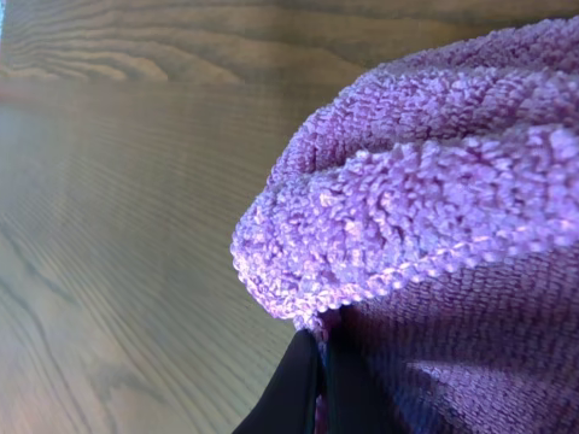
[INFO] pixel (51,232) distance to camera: 0.38 metres
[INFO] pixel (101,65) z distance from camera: 0.32 metres
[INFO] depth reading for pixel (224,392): 0.19 metres
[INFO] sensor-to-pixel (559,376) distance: 0.08 metres
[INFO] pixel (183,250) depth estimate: 0.22 metres
